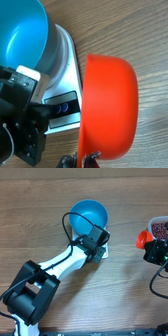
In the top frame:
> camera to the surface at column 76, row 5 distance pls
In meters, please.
Roughly 0.432 m
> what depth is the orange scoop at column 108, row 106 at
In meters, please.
Roughly 0.100 m
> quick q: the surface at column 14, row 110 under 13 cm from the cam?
No
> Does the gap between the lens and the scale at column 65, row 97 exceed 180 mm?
Yes
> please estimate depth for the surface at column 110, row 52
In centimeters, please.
Roughly 37.9 cm
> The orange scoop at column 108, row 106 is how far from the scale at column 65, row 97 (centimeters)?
Roughly 27.8 cm
